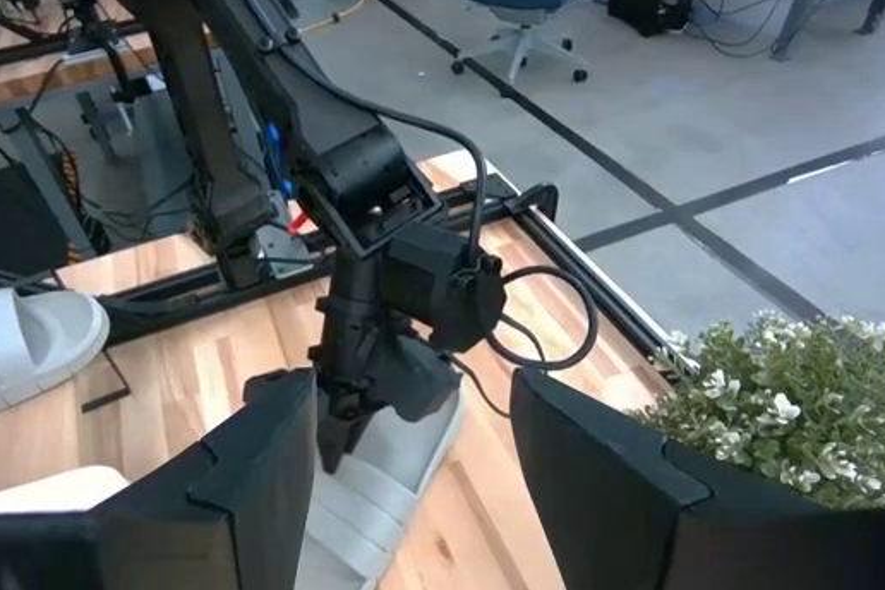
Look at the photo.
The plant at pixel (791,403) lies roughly 33.3 cm from the fingertips.
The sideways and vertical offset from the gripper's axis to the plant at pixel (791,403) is 24.1 cm to the right and 12.3 cm down.
